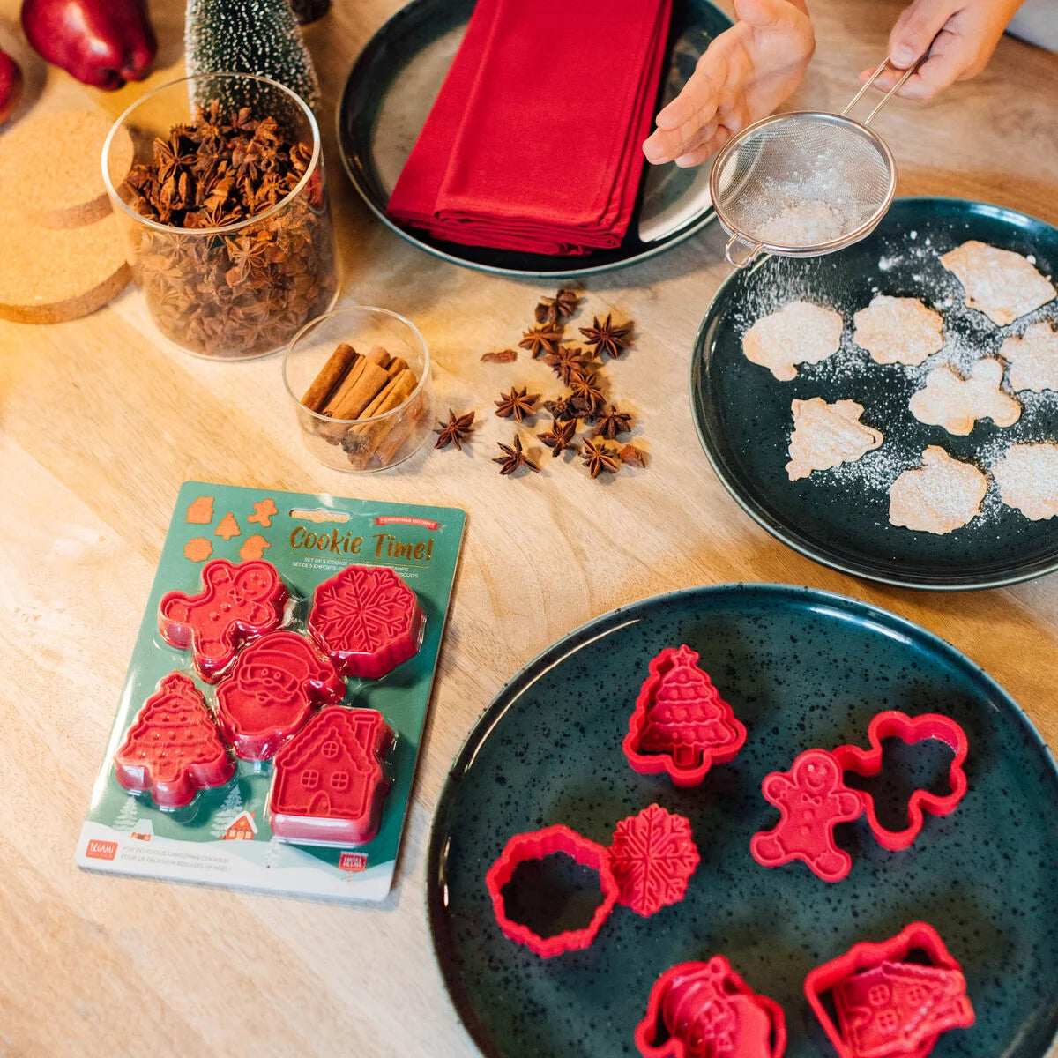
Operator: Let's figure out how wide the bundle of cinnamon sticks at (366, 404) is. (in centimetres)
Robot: 5.4
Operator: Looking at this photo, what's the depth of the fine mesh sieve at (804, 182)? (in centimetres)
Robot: 77.2
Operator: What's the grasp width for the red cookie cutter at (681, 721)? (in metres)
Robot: 0.059
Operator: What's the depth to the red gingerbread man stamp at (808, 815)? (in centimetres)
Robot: 65.8
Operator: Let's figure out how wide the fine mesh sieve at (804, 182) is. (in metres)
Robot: 0.070
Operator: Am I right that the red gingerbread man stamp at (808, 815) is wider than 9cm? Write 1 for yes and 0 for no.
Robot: 0
